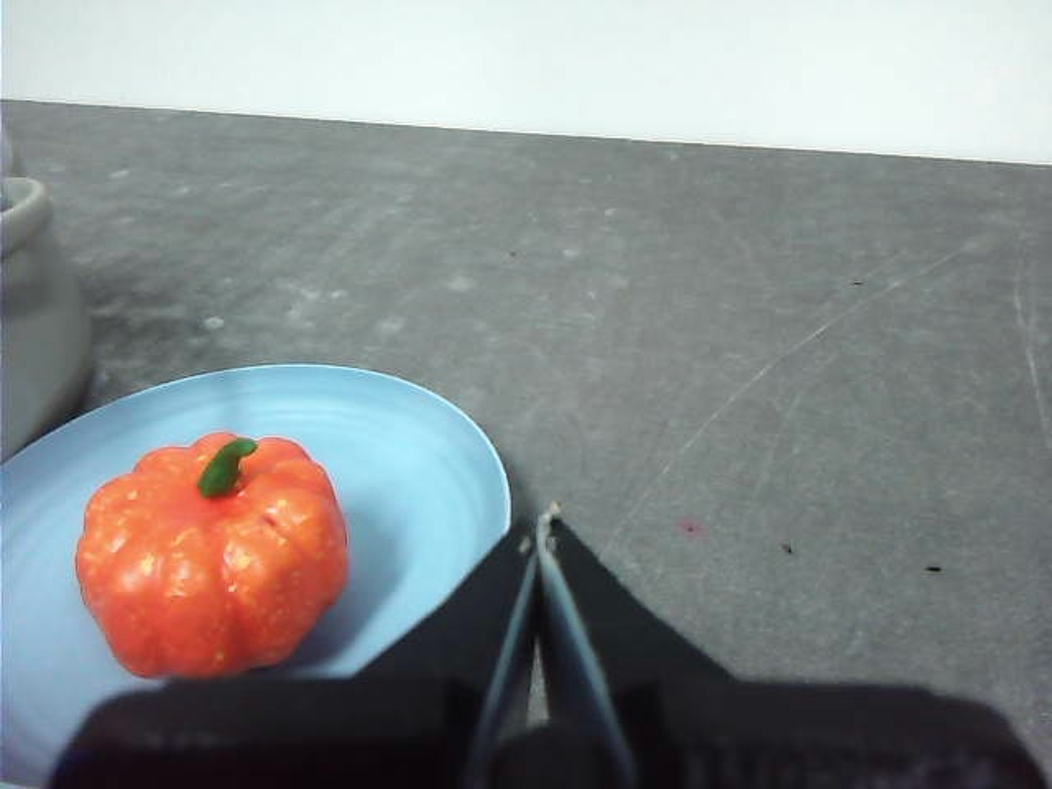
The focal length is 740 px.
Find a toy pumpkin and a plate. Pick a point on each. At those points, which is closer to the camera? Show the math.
Toy pumpkin: at (214, 549), depth ≈ 21.0 cm
Plate: at (418, 477), depth ≈ 31.2 cm
Compare the depths: 21.0 < 31.2
Closer to the camera: toy pumpkin
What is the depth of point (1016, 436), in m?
0.343
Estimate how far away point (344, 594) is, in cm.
26.5
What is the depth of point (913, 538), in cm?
29.1
